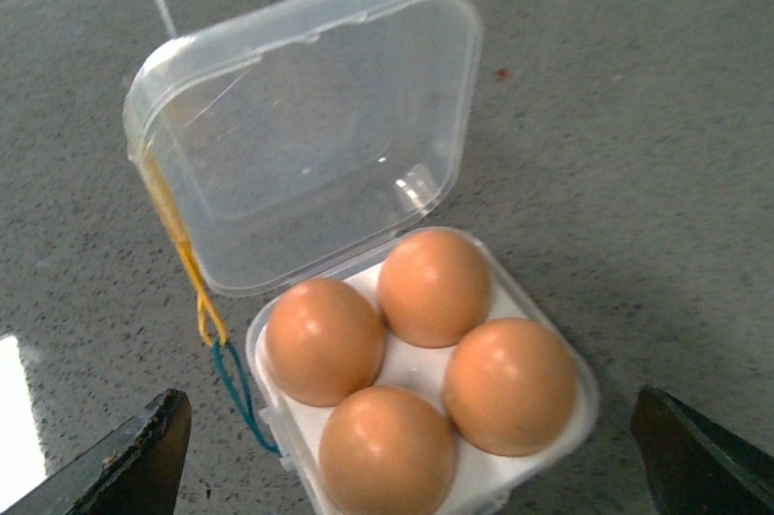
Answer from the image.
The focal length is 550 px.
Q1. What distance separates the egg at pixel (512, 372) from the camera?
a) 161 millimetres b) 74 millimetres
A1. a

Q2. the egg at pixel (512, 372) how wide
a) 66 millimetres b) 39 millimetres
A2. b

